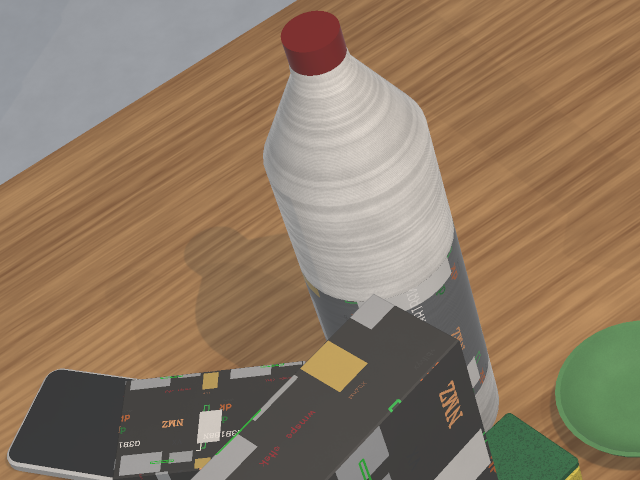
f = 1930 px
* **which farther the point at (504,183) vs the point at (211,8):** the point at (211,8)
* **the bottle at (367,197) distance from lens:** 97 cm
* **d(the bottle at (367,197), the point at (275,351)):** 28 cm
* **the point at (408,242) range from camera:** 101 cm
